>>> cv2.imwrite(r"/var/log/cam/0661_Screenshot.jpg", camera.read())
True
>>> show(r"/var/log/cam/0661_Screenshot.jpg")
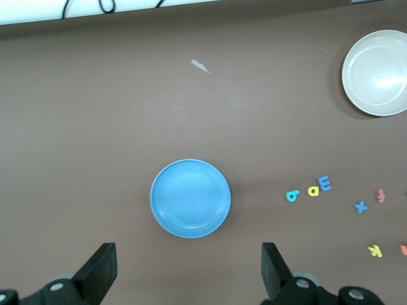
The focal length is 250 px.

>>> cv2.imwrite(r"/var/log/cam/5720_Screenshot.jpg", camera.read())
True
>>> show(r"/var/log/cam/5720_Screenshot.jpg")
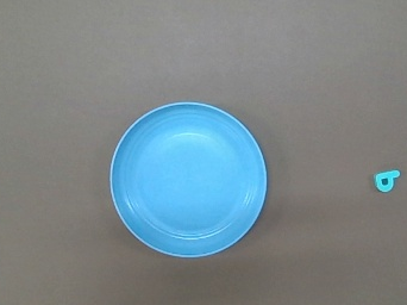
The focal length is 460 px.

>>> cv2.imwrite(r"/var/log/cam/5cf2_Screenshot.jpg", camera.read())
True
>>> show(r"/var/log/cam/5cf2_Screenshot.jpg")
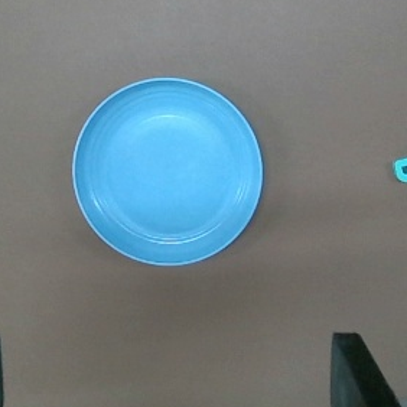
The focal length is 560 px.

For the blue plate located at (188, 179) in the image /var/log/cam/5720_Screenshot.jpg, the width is 19.7cm.
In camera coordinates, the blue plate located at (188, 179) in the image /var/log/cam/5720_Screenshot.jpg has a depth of 59.8cm.
